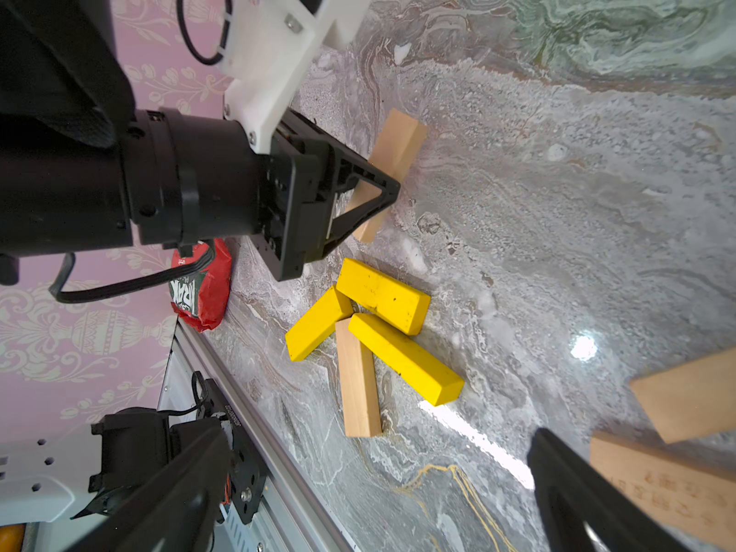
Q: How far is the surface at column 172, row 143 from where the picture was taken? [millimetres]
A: 133
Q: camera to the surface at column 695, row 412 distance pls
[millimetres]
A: 125
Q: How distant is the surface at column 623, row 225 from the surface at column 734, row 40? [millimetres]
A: 86
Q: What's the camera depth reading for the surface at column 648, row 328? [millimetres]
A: 148
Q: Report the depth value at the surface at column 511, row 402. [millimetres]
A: 187
